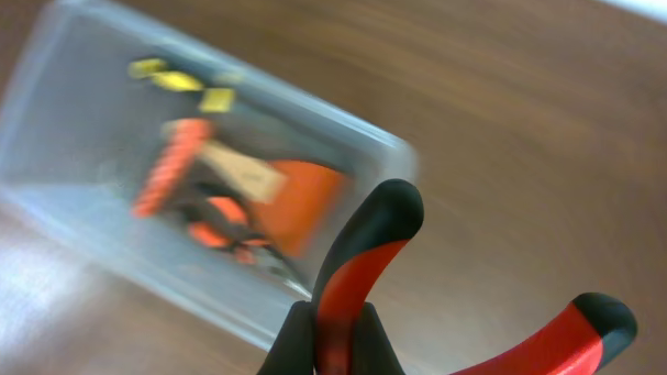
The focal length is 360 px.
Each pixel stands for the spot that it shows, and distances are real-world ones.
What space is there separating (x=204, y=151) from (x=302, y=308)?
0.315m

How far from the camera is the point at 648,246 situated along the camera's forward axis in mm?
329

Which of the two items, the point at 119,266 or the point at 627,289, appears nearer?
the point at 627,289

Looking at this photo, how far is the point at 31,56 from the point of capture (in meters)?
0.409

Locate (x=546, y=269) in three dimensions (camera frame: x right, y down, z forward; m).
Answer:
(0.204, 0.079, 0.338)

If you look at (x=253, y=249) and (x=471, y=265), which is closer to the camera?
(x=471, y=265)

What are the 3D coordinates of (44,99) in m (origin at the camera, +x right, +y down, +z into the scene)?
(-0.330, -0.100, 0.402)

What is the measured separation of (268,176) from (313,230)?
70 millimetres

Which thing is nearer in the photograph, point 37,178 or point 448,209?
point 448,209

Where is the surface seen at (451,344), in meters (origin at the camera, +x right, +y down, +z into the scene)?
(0.115, 0.153, 0.345)

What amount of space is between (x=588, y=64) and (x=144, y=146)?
1.512 feet

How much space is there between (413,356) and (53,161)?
447mm

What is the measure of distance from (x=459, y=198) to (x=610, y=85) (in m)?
0.177

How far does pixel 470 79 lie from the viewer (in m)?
0.352

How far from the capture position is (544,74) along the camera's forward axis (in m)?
0.345

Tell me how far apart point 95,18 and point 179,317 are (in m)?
0.295

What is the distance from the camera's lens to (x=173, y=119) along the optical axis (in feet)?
1.264

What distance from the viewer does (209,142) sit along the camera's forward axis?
372 mm

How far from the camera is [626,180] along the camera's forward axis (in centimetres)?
33.3

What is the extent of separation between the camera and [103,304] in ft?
1.274

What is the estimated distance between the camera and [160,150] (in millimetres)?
386
